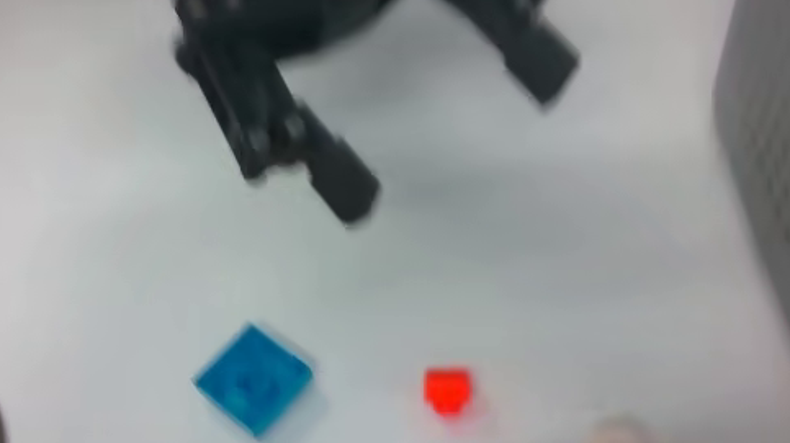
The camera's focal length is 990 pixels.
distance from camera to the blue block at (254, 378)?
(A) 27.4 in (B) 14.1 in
B
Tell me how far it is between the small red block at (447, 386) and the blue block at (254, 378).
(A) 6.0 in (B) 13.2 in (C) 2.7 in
C
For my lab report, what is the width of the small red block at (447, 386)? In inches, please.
0.6 in
